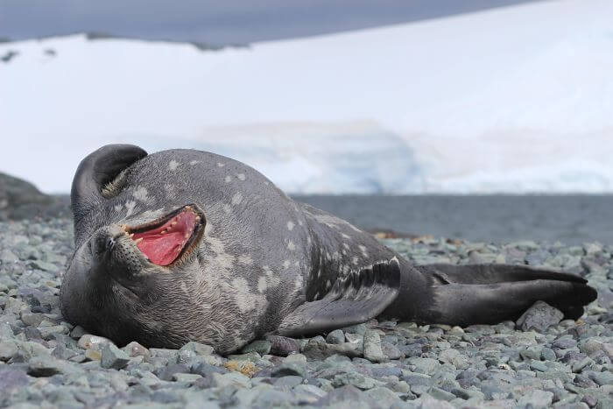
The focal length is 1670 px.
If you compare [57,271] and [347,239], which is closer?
[347,239]

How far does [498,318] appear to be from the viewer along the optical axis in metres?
10.5

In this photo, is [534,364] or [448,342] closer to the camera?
[534,364]

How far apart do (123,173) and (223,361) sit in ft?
6.85

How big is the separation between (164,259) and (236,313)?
644 millimetres

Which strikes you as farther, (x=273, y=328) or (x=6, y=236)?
(x=6, y=236)

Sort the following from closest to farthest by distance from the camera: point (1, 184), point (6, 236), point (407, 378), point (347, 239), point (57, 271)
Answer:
1. point (407, 378)
2. point (347, 239)
3. point (57, 271)
4. point (6, 236)
5. point (1, 184)

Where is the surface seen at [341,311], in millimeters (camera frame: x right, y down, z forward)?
(184, 555, 8672)

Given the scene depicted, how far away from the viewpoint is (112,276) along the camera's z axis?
6.82 metres

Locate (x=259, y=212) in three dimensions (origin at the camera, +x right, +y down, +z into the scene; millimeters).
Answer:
(-229, 38, 8148)

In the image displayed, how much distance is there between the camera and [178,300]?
696 centimetres

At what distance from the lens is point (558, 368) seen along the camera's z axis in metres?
7.76

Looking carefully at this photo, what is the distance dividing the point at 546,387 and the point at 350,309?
2.12 metres

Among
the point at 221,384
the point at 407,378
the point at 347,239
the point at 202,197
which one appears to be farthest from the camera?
the point at 347,239

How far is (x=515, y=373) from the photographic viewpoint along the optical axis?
748 centimetres

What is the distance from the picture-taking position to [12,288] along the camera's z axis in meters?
9.97

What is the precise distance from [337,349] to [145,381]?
2244 millimetres

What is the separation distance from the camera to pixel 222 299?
723cm

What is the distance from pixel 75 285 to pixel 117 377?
6.30 ft

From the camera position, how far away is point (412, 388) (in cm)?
645

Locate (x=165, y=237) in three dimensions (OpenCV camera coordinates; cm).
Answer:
(-58, 14, 688)

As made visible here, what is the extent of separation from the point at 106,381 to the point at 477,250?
11953 mm

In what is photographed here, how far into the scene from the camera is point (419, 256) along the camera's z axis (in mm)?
16125
